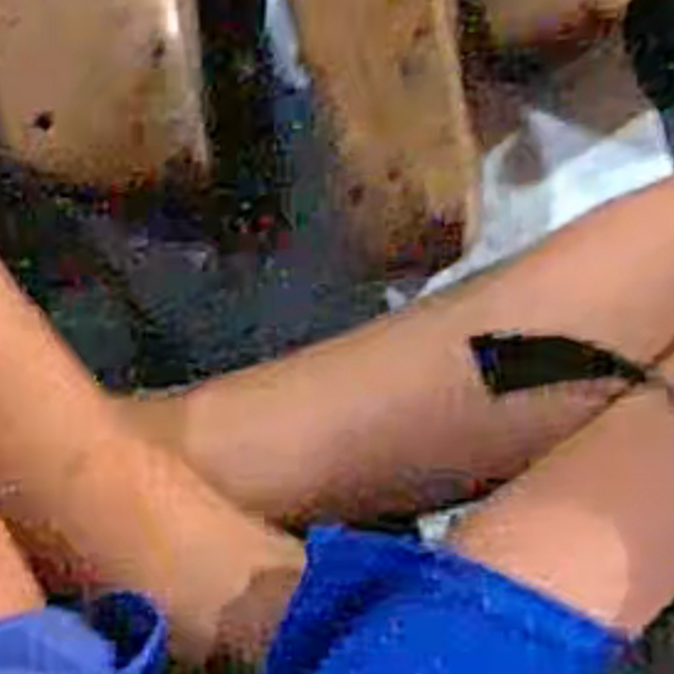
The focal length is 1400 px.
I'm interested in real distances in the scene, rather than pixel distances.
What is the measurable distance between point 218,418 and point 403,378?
6.6cm

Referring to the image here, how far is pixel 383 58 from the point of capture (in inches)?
18.86

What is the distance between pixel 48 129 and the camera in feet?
1.642

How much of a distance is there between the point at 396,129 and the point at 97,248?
0.377 feet

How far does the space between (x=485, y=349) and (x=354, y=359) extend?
0.157 ft

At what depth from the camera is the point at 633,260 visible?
1.616 ft

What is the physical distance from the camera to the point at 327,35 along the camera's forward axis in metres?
0.502

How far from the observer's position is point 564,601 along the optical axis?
1.388 ft

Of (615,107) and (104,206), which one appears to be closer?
(104,206)

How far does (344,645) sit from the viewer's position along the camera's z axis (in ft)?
1.425

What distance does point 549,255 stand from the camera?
505 mm

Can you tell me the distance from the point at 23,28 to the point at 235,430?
0.537 feet

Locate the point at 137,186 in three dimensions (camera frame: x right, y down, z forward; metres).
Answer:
(-0.071, -0.053, 0.491)

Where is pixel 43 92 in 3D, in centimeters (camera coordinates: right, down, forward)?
(-10.6, -8.9, 49.8)

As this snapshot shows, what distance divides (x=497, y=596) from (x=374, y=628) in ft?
0.126

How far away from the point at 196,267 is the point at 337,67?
87mm

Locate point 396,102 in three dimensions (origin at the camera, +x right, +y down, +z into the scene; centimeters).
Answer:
(2.0, -8.0, 47.9)

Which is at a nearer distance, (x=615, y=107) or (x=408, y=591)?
(x=408, y=591)

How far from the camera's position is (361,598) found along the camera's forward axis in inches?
17.37

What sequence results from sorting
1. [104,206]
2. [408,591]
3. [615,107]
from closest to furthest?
[408,591] → [104,206] → [615,107]

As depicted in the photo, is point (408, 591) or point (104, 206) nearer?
point (408, 591)

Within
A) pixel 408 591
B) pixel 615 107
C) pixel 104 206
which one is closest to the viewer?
pixel 408 591

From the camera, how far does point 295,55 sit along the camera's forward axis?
20.99 inches
